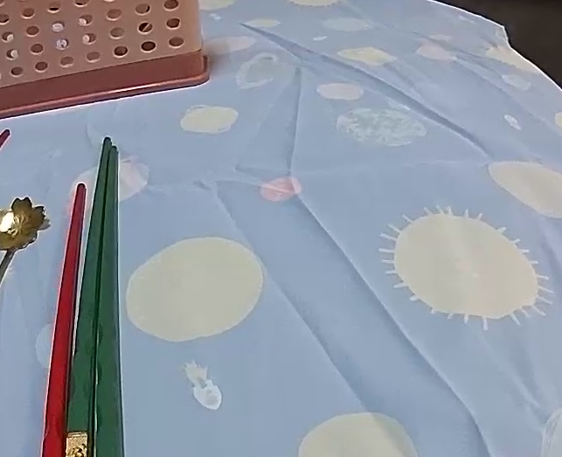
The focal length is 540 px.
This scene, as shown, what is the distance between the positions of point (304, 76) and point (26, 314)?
0.254m

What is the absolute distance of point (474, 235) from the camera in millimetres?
225

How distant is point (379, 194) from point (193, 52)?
0.622 ft

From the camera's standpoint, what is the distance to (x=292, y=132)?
11.77 inches

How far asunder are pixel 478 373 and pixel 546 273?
69 mm

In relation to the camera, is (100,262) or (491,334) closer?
(491,334)

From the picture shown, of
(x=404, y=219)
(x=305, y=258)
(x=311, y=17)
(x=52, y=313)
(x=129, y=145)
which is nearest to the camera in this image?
(x=52, y=313)

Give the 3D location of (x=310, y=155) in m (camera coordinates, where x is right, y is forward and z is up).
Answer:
(0.015, 0.277, 0.037)

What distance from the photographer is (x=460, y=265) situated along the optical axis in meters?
0.209

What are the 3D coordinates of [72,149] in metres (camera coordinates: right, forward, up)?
(-0.117, 0.298, 0.050)

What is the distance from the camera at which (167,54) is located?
14.13 inches

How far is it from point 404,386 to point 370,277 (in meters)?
0.051

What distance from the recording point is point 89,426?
14.6 centimetres

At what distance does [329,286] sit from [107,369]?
0.278ft

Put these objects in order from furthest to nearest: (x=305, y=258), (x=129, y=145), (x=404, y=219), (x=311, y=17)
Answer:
(x=311, y=17) > (x=129, y=145) > (x=404, y=219) > (x=305, y=258)

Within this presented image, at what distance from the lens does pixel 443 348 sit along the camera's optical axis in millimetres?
174

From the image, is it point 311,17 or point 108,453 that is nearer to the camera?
point 108,453

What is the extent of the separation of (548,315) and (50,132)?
0.296 m

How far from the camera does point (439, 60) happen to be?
0.414 meters

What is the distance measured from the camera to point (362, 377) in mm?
164

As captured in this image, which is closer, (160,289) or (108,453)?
(108,453)

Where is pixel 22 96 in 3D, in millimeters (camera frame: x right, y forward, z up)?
(-180, 355, 105)

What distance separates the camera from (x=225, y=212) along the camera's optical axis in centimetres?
23.7
